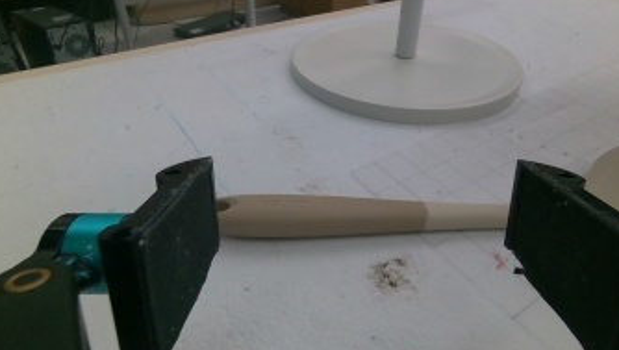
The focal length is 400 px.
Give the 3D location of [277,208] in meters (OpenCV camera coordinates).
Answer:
(-0.016, 0.017, 0.203)

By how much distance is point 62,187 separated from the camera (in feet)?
0.794

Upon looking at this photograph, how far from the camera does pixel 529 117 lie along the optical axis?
0.993ft

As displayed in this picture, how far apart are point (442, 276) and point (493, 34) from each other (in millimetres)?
368

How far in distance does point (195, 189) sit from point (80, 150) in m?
0.226

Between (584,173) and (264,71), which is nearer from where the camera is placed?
(584,173)

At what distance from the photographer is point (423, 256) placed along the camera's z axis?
0.198 metres

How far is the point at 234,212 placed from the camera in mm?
202

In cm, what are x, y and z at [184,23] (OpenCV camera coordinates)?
(-73.6, -89.8, 236.5)

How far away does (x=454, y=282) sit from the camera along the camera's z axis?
0.185m

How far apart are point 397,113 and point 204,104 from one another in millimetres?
151

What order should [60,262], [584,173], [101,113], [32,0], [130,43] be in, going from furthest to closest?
1. [32,0]
2. [130,43]
3. [101,113]
4. [584,173]
5. [60,262]

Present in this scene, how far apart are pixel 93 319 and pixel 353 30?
0.359 meters

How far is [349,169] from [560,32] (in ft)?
1.238

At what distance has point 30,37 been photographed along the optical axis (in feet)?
4.676

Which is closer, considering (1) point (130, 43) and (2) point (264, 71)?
(2) point (264, 71)

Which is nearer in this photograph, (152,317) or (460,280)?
(152,317)

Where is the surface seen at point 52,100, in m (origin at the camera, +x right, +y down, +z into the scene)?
(-0.207, -0.060, 0.327)

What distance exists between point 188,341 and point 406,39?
298 millimetres

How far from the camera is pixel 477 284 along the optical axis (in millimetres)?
184

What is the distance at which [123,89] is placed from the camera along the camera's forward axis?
13.50 inches

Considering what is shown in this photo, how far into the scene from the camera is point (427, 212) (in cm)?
20.6

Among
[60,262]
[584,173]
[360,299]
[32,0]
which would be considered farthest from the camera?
[32,0]
